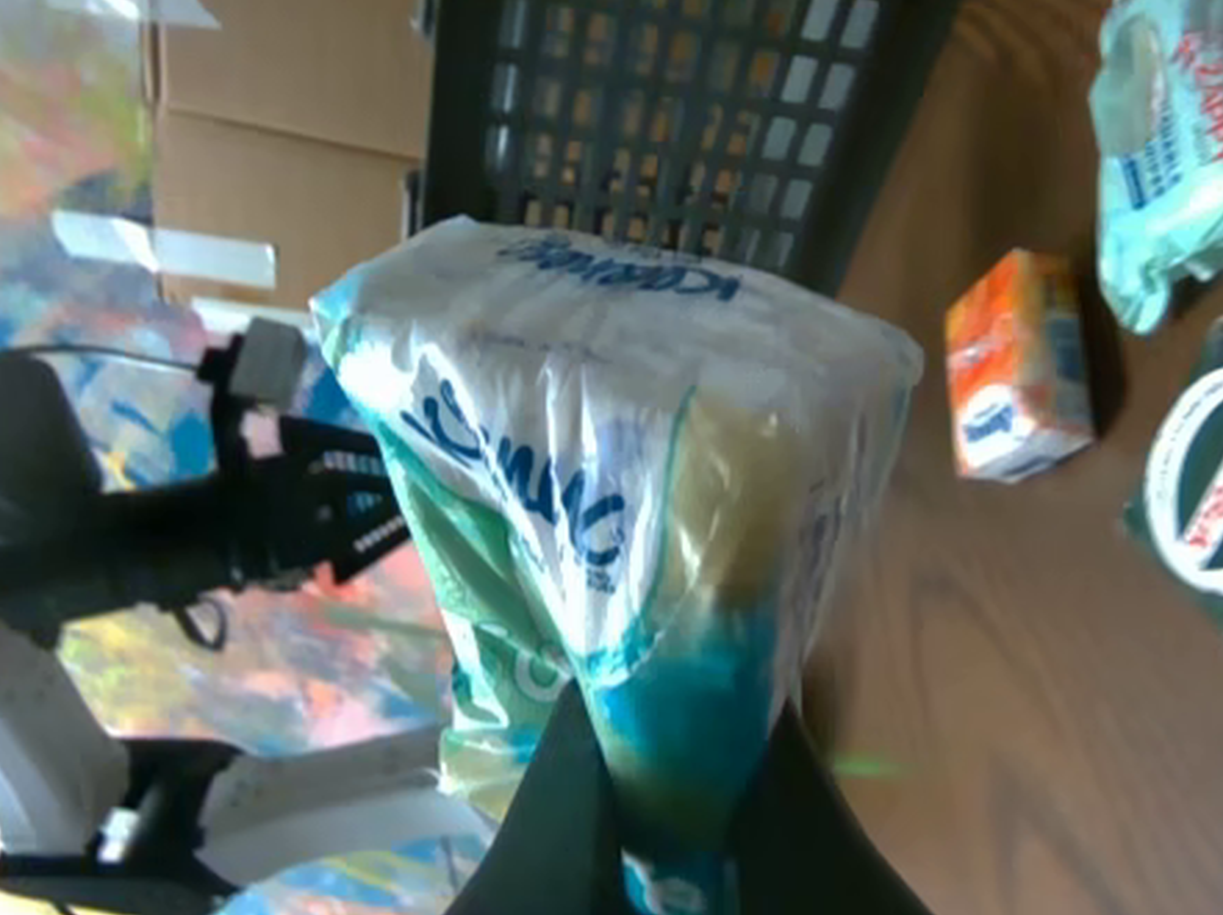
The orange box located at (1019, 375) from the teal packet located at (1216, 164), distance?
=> Around 3.7 inches.
